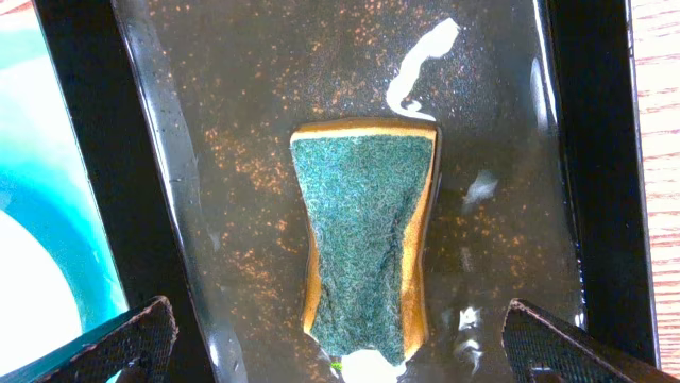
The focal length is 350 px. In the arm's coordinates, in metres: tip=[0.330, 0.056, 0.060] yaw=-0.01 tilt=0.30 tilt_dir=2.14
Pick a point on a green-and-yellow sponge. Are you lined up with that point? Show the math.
Green-and-yellow sponge: at (366, 245)
Where the gripper would land: (352, 267)
Error right in the image ≈ 0.005 m
Error up in the image ≈ 0.009 m
Image right, in the arm's axes = (cos(yaw), sin(yaw)) = (cos(-0.01), sin(-0.01)) = (1.000, -0.010)
Image up, in the arm's axes = (-sin(yaw), cos(yaw)) = (0.010, 1.000)
Move = error right × image right + error up × image up = 0.005 × (1.000, -0.010) + 0.009 × (0.010, 1.000) = (0.005, 0.009) m
Target = tip + move = (0.330, 0.056) + (0.005, 0.009) = (0.335, 0.065) m
Length of the move = √(0.005² + 0.009²) = 0.010 m
Lined up (within 0.02 m)? 0.010 < 0.02, so yes
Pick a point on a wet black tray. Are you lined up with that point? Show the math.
Wet black tray: at (213, 106)
Where the gripper would land: (352, 267)
Error right in the image ≈ -0.069 m
Error up in the image ≈ 0.060 m
Image right, in the arm's axes = (cos(yaw), sin(yaw)) = (cos(-0.01), sin(-0.01)) = (1.000, -0.010)
Image up, in the arm's axes = (-sin(yaw), cos(yaw)) = (0.010, 1.000)
Move = error right × image right + error up × image up = -0.069 × (1.000, -0.010) + 0.060 × (0.010, 1.000) = (-0.068, 0.061) m
Target = tip + move = (0.330, 0.056) + (-0.068, 0.061) = (0.262, 0.117) m
Length of the move = √((-0.068)² + 0.061²) = 0.091 m
Lined up (within 0.02 m)? 0.091 ≥ 0.02, so no
